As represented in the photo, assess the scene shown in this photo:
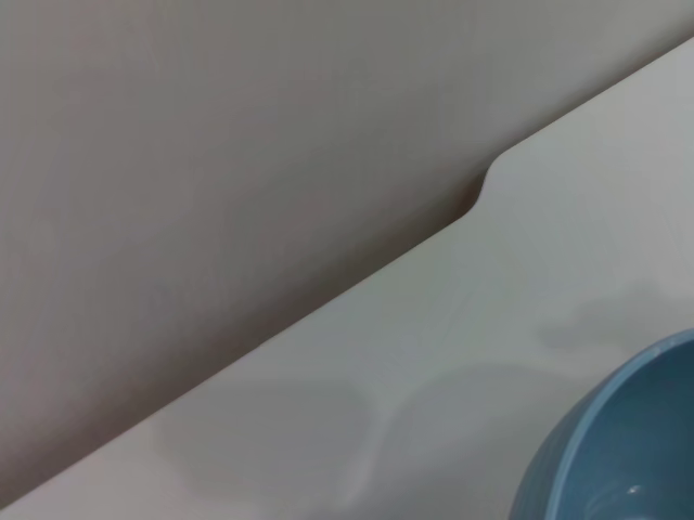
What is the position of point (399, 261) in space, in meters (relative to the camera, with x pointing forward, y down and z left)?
(0.392, -0.001, -0.036)

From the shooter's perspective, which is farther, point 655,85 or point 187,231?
point 655,85

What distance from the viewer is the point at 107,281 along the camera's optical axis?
11.45 inches

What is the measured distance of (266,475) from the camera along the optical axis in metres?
0.318

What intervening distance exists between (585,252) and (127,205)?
267 mm

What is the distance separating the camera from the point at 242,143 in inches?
11.25

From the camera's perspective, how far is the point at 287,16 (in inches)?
10.00

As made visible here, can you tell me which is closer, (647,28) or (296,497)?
(296,497)

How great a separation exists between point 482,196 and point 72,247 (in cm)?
25.5

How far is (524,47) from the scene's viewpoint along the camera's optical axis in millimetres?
383

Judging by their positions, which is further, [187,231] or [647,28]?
[647,28]

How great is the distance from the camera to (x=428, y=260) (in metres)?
0.393

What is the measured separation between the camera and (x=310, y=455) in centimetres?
32.4

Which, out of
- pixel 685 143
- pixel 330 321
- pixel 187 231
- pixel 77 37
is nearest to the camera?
pixel 77 37

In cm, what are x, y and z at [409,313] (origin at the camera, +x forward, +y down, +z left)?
(37.2, 2.9, -3.9)

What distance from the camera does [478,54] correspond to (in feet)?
1.175

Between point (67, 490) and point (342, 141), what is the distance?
213 mm

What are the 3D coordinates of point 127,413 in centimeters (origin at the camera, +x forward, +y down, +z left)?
(37.1, 8.4, 11.8)

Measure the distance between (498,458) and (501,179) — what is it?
18.6 cm

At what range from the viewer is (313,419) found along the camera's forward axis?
33.5cm

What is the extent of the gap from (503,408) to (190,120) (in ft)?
0.686

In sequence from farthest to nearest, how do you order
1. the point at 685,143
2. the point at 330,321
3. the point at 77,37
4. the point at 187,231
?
the point at 685,143
the point at 330,321
the point at 187,231
the point at 77,37

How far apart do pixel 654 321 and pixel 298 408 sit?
203 mm
